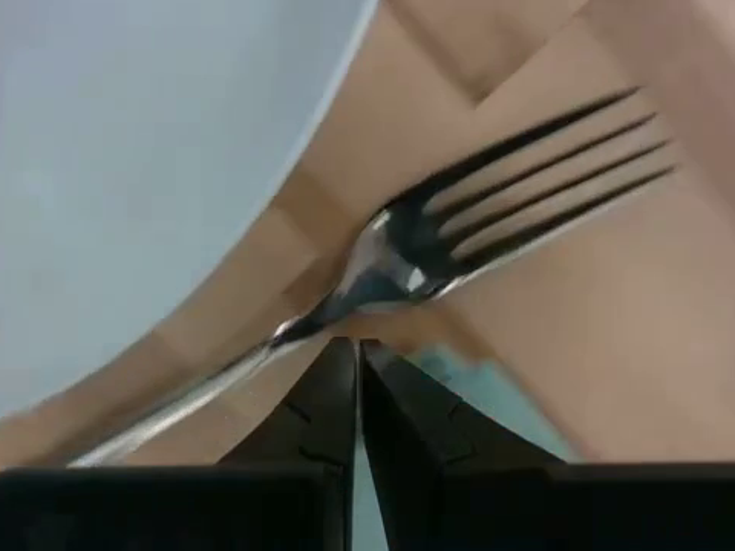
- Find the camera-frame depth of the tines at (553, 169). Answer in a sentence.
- The tines at (553, 169) sits 109 millimeters from the camera.
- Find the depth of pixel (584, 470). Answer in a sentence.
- Pixel (584, 470) sits 40 millimeters from the camera.
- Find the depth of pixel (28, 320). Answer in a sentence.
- Pixel (28, 320) sits 105 millimeters from the camera.
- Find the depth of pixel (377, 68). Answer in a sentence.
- Pixel (377, 68) sits 102 millimeters from the camera.
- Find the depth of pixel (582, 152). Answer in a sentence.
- Pixel (582, 152) sits 109 millimeters from the camera.
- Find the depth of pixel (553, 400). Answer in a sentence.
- Pixel (553, 400) sits 123 millimeters from the camera.
